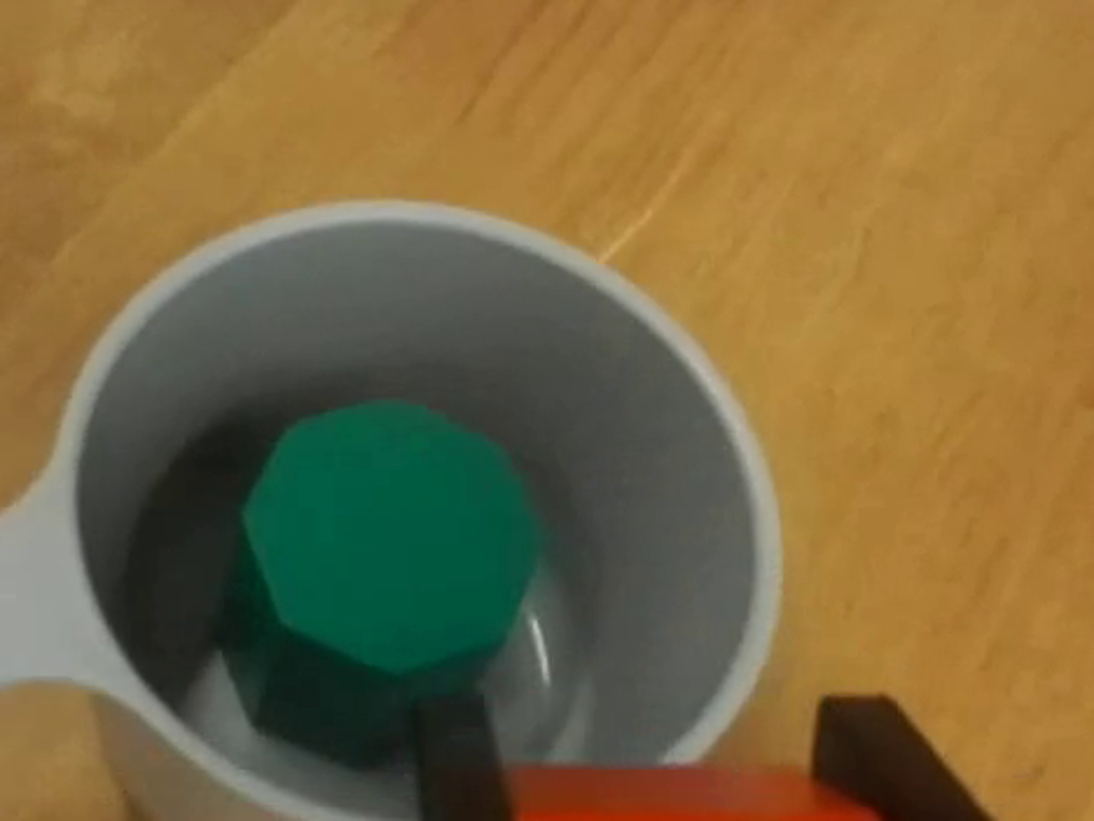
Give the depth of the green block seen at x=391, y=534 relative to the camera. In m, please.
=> 0.216
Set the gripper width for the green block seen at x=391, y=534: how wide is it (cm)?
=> 3.6
